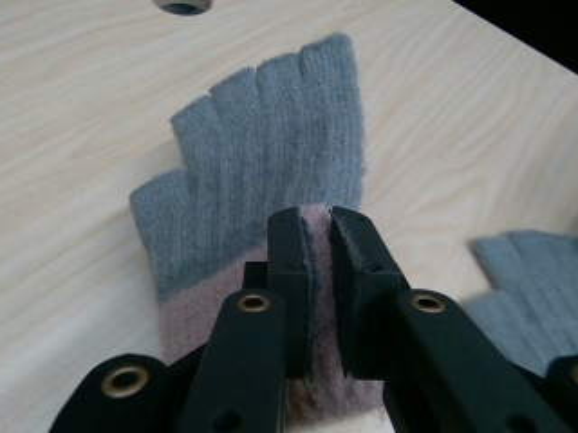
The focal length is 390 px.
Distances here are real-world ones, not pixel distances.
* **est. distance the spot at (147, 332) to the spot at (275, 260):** 4.7 inches
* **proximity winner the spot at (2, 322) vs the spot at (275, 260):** The spot at (275, 260)
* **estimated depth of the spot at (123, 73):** 10.4 inches
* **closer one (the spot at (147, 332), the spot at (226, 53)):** The spot at (147, 332)
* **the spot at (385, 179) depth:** 10.3 inches
